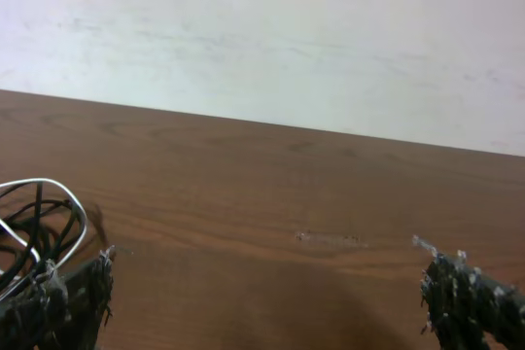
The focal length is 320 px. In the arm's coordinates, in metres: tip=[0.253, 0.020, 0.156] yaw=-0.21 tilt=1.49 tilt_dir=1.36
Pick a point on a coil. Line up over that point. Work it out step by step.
Coil: at (11, 233)
Spot straight below the gripper: below the image
Gap right in the image ≈ -0.246 m
Gap up in the image ≈ 0.178 m
Image right, in the arm's axes = (cos(yaw), sin(yaw)) = (cos(-0.21), sin(-0.21)) = (0.978, -0.208)
Image up, in the arm's axes = (-sin(yaw), cos(yaw)) = (0.208, 0.978)
Move = gap right · image right + gap up · image up = -0.246 · (0.978, -0.208) + 0.178 · (0.208, 0.978) = (-0.204, 0.225) m
New position = tip + move = (0.253, 0.020) + (-0.204, 0.225) = (0.049, 0.245) m
Length of the move = √((-0.204)² + 0.225²) = 0.304 m
Lined up to begin with (within 0.02 m)? 0.304 ≥ 0.02, so no
